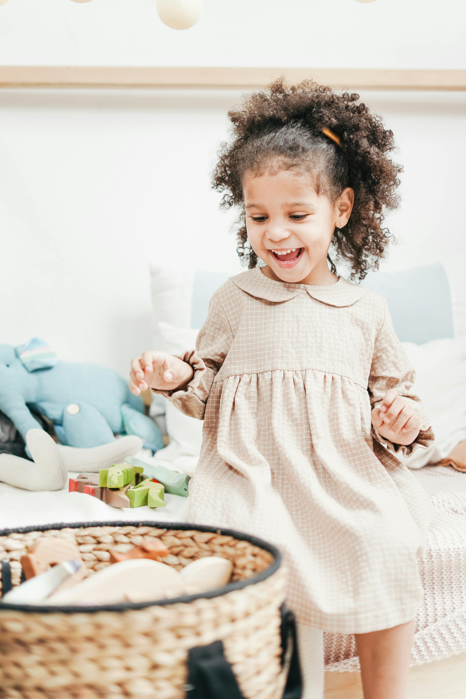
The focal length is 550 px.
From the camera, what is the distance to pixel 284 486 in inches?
29.2

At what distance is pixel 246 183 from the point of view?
0.83m

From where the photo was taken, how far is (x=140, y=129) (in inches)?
57.0

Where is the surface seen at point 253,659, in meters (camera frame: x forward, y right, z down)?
(0.43, 0.02, 0.25)

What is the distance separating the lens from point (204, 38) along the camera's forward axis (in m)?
1.42

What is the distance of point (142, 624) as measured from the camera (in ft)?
1.26

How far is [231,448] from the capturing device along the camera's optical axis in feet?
2.57

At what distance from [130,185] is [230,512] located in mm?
1044

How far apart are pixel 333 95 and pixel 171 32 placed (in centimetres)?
73

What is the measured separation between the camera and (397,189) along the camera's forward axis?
1322 millimetres

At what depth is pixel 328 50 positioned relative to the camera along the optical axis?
144 centimetres

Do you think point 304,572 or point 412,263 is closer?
point 304,572

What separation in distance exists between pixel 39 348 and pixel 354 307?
711mm

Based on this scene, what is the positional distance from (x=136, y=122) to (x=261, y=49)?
38 cm

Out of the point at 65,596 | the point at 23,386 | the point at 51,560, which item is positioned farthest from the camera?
the point at 23,386

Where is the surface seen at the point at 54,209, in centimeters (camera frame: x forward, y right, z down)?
(144, -47, -37)

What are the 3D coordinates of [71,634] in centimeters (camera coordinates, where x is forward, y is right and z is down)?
(38, -11, 20)

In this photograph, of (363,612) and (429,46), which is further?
(429,46)

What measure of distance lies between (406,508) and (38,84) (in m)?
1.28

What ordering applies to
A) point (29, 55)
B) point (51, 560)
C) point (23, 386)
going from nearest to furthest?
point (51, 560) < point (23, 386) < point (29, 55)

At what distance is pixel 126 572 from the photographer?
0.47m

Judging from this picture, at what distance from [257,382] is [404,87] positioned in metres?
0.99

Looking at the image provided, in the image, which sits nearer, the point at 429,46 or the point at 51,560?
the point at 51,560
